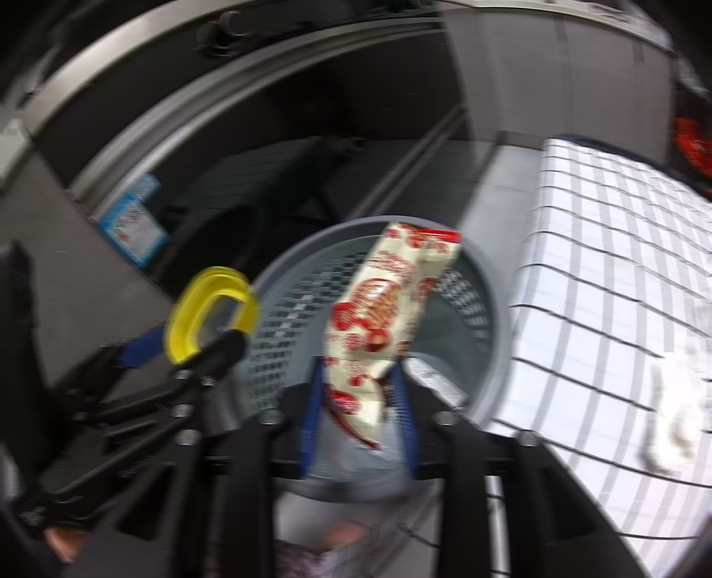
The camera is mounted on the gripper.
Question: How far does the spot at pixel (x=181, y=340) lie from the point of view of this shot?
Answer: 6.5in.

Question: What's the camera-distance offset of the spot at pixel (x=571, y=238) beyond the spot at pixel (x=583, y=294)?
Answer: 1.3in.

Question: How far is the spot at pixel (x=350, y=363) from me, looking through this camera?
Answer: 4.2in.

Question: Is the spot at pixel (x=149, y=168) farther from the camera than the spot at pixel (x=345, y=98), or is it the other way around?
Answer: The spot at pixel (x=345, y=98).

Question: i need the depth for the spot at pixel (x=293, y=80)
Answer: 10.0in.

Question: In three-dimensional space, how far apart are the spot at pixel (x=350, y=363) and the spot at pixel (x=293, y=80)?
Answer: 13.7in.

